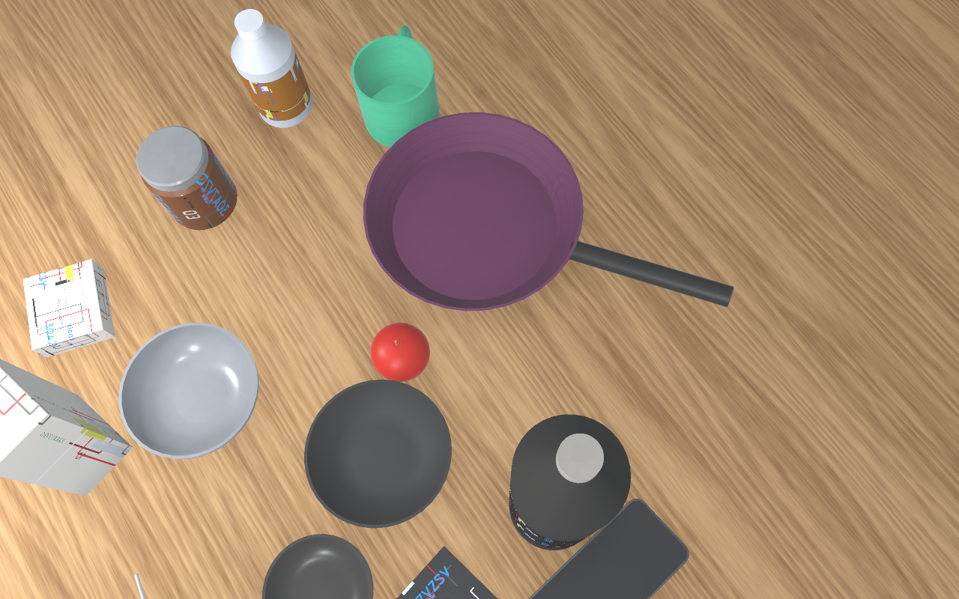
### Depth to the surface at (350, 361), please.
Measured from the camera, the surface at (350, 361) is 34.3 in away.

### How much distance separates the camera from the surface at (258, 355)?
The surface at (258, 355) sits 34.5 in from the camera.

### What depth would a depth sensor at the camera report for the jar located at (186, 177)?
The range from the camera to the jar located at (186, 177) is 32.7 in.

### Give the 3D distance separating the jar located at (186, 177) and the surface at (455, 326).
Between the jar located at (186, 177) and the surface at (455, 326), the distance is 12.6 in.

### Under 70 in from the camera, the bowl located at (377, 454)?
Yes.

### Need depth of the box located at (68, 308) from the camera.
From the viewpoint of this photo, the box located at (68, 308) is 34.2 in away.

